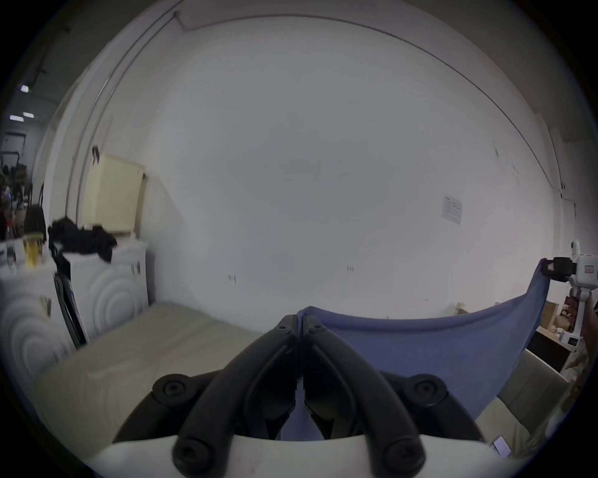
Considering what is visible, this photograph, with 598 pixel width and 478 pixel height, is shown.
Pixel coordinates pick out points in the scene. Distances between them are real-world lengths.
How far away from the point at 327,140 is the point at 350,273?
0.755 m

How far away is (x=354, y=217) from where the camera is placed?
0.917 m

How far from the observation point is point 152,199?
93.1 centimetres

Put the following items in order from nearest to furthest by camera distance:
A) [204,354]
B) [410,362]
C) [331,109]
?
[410,362]
[204,354]
[331,109]

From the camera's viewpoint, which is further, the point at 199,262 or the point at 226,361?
the point at 199,262

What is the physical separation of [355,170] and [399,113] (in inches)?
22.59

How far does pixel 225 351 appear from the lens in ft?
2.220

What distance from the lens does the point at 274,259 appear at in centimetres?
94.5

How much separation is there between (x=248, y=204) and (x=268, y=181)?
165mm

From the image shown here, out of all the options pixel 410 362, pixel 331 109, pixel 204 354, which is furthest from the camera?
pixel 331 109

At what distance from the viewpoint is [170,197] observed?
0.928 m

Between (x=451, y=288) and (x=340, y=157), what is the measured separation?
1192 millimetres

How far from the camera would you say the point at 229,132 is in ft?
2.900

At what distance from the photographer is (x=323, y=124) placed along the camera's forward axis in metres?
0.870

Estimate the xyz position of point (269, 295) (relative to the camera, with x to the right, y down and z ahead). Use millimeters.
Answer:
(-168, 316, 962)

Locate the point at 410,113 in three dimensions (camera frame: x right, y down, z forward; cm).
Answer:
(75.5, -85.6, 84.0)

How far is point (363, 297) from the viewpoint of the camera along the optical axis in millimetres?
954

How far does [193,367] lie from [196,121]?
138.4cm

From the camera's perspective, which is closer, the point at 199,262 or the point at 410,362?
the point at 410,362

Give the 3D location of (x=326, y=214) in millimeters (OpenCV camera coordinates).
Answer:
(144, -131, 919)

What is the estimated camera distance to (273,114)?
86.9cm

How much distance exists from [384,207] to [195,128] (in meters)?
1.281

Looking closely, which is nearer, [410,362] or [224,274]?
[410,362]
